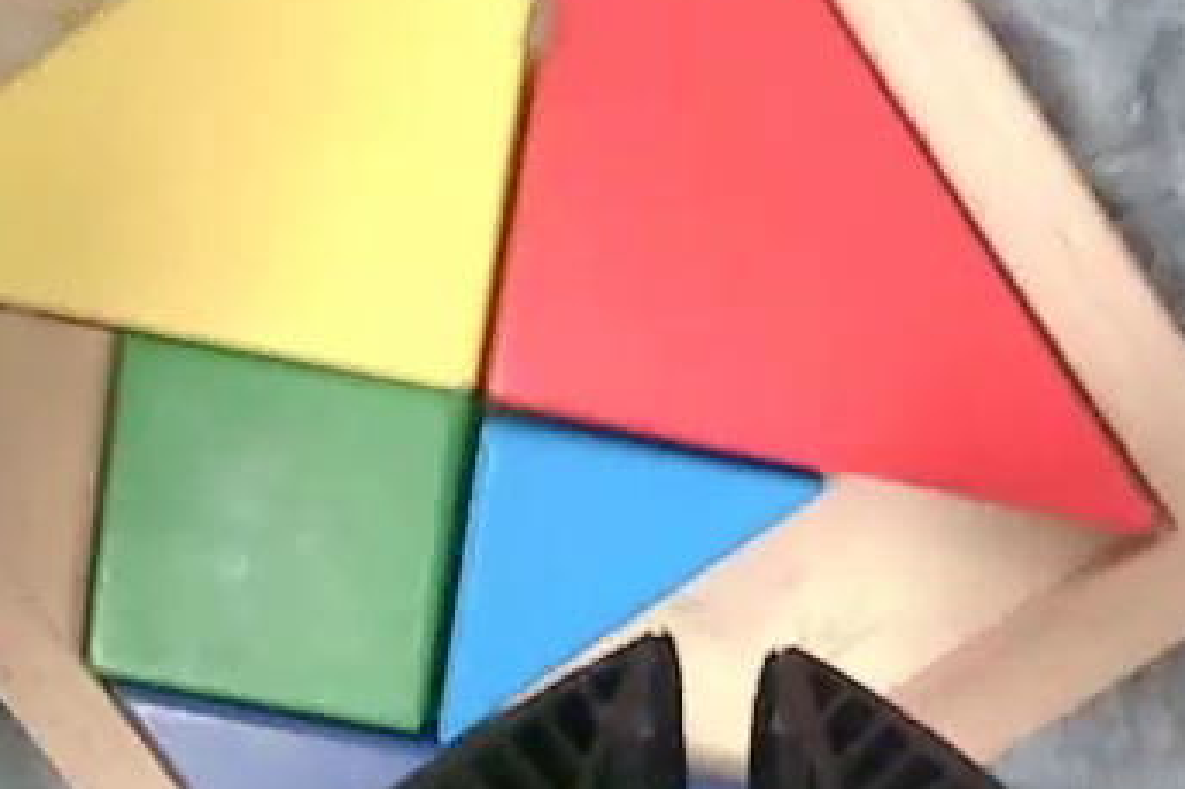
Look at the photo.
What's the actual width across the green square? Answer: The width of the green square is 0.036 m.
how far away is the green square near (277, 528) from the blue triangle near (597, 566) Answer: Measured in 3D, the distance from the blue triangle near (597, 566) to the green square is 0.033 m.
